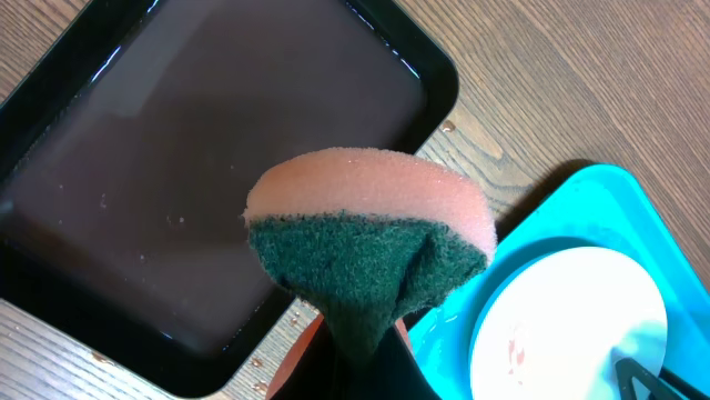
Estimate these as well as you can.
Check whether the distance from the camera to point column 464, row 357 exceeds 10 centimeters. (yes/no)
yes
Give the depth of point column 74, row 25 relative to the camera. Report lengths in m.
Its depth is about 0.184 meters.
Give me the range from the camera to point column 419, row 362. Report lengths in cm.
29.5 centimeters, roughly.
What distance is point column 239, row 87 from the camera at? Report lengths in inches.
About 9.4 inches.
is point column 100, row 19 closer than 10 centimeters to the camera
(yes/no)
no
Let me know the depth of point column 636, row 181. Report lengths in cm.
29.7 centimeters or so.
